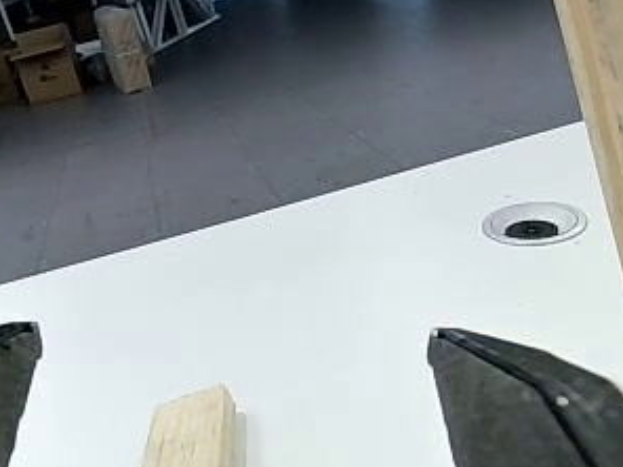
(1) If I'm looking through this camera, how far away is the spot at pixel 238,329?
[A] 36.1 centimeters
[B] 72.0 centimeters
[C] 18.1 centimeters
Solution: A
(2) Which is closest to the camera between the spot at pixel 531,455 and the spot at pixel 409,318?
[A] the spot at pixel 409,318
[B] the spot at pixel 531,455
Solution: B
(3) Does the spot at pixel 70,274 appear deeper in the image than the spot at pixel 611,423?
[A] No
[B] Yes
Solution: B
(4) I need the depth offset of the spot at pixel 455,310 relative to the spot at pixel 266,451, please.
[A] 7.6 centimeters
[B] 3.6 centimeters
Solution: A
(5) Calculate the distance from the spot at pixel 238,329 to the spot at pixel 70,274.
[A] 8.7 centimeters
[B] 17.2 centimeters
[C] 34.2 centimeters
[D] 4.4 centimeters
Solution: B
